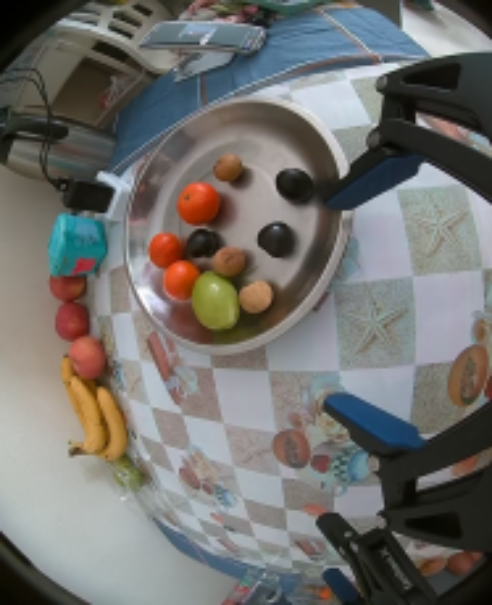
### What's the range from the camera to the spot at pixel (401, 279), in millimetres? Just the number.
144

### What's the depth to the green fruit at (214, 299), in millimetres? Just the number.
175

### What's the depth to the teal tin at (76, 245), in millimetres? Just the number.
244

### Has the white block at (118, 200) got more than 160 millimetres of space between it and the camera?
yes

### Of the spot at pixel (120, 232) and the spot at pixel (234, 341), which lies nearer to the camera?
spot at pixel (234, 341)

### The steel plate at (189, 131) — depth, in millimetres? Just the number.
184

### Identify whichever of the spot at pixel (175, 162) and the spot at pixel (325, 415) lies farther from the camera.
spot at pixel (175, 162)

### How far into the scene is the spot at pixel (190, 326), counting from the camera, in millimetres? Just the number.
203

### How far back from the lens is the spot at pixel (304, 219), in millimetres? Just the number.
171

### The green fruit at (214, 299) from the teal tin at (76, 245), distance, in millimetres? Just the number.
249

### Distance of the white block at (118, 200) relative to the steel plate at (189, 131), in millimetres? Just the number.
132

